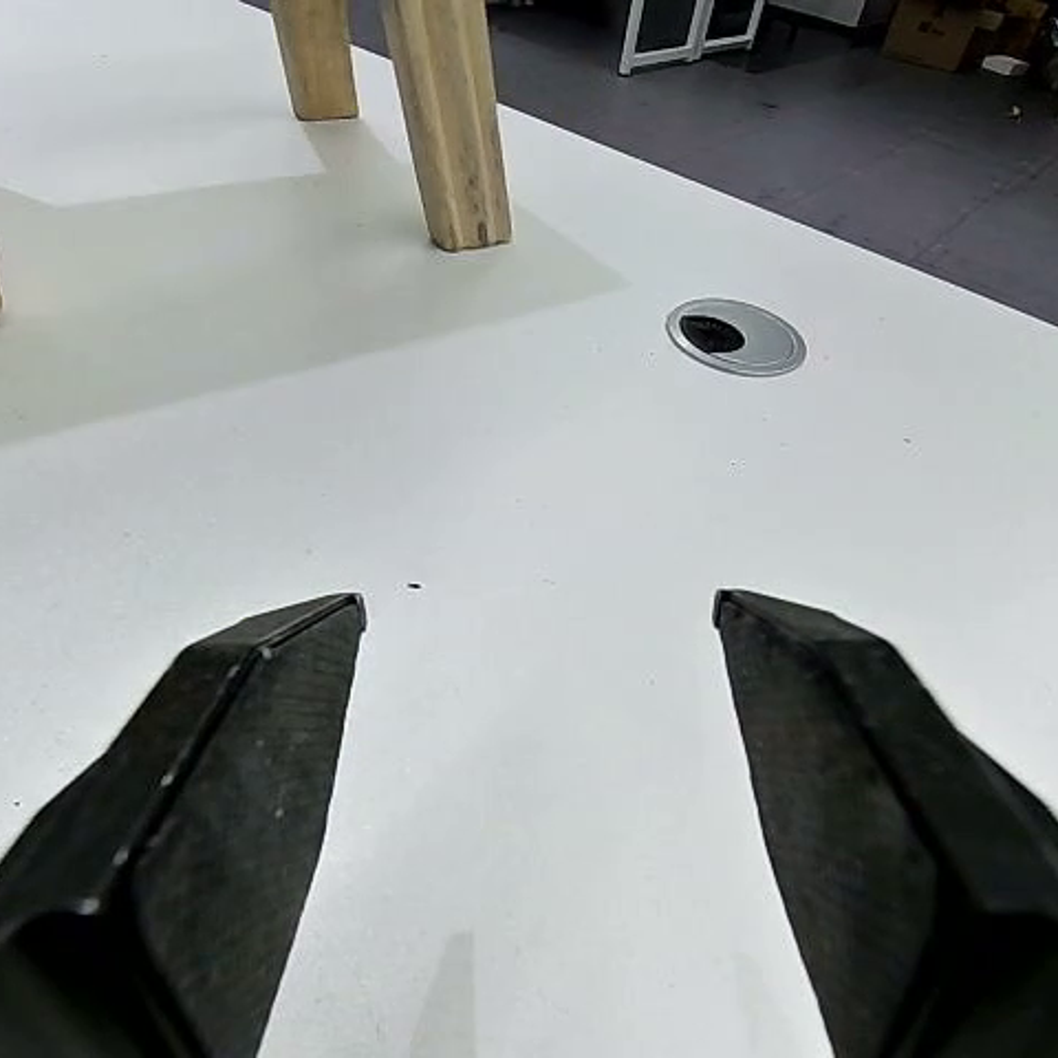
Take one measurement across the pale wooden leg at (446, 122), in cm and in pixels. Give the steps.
Physical span ≈ 4.1 cm
Edges: (409, 127), (494, 116)
Span in pixels = √((494 - 409)² + (127 - 116)²) = 86 px
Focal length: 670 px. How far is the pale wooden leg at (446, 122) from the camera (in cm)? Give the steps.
Distance from the camera = focal length × physical span / span in pixels = 670 × 4.1 / 86 = 31.9 cm
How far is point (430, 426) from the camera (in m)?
0.249
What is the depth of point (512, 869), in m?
0.151
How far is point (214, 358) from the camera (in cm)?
26.0
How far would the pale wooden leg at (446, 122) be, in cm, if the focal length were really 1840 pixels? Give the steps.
Distance from the camera = focal length × physical span / span in pixels = 1840 × 4.1 / 86 = 87.7 cm
